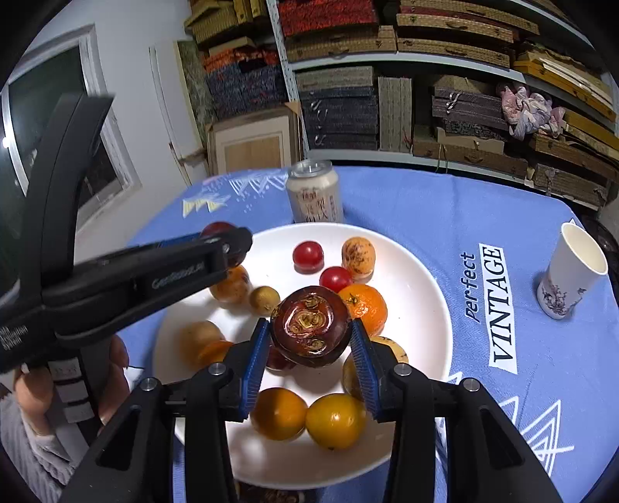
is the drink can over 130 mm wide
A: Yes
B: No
B: No
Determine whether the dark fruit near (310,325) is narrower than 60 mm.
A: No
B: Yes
B: Yes
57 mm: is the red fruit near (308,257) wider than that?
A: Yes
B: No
B: No
